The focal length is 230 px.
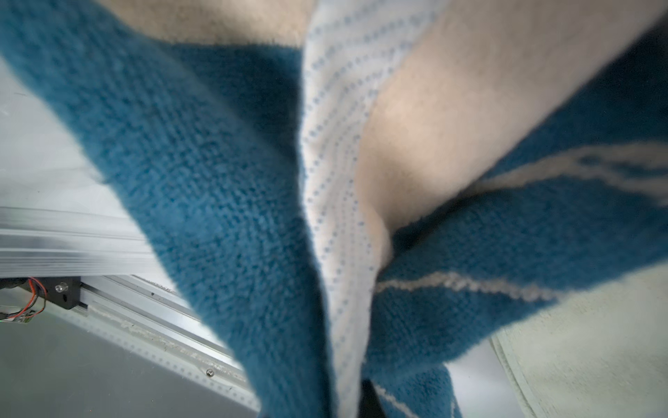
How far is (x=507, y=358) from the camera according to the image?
0.654 feet

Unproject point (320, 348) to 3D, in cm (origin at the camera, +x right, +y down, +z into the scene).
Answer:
(-0.2, 3.6, 6.5)

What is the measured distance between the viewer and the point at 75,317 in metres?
0.310

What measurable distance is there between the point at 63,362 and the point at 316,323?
48.9 centimetres

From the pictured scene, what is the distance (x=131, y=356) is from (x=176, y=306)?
11.2cm

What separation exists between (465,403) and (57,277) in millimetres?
491

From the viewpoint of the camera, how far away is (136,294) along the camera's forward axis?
28.2 cm

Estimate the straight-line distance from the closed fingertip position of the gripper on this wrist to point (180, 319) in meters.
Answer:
0.262

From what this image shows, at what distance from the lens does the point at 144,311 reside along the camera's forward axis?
0.286 meters

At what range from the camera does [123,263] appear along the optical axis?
276 millimetres

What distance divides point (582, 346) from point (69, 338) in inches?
22.50

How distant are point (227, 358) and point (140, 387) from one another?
14.9 centimetres

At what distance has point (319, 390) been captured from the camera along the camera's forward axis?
0.203 feet

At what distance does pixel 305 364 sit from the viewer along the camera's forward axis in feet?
0.200

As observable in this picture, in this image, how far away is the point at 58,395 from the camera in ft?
1.132

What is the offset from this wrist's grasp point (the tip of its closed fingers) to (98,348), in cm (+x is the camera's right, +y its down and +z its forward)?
(-30.8, 12.4, 21.8)

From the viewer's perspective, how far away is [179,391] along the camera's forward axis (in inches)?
11.84

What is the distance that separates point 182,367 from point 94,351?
0.137 m

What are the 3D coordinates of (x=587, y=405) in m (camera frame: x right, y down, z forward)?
(0.206, 0.145, 0.185)

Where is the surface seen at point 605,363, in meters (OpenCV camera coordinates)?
(0.212, 0.109, 0.178)
